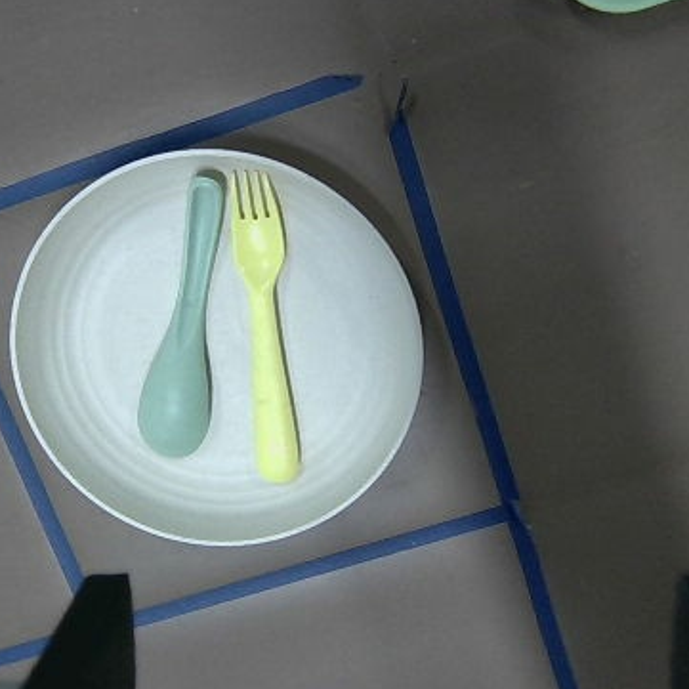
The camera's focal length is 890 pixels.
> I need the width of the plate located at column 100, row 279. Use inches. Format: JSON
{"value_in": 8.1}
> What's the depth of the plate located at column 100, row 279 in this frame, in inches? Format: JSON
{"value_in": 18.0}
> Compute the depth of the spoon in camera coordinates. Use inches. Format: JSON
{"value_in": 17.9}
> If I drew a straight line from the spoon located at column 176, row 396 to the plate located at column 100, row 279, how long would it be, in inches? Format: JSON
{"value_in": 2.8}
